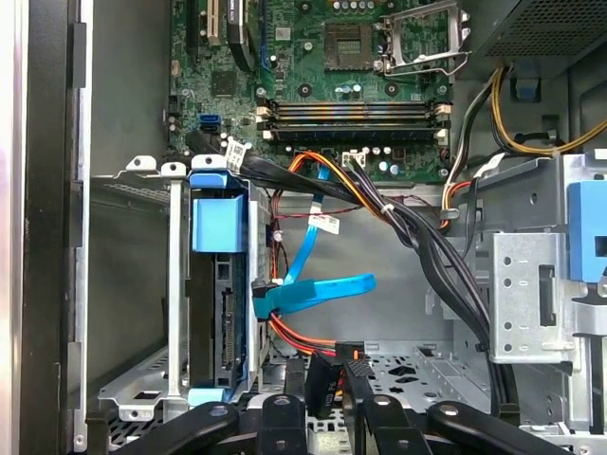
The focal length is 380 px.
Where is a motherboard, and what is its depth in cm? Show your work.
Position in the image: (283, 78)
Opposite edges: (171, 92), (450, 92)
Apparent size = 450 − 171 = 279 px
Actual size ≈ 24.2 cm
Depth = focal length × actual size / apparent size = 380 × 24.2 / 279 = 33.0 cm
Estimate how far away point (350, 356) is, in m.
0.160
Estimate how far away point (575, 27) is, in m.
0.252
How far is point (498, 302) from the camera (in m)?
0.173
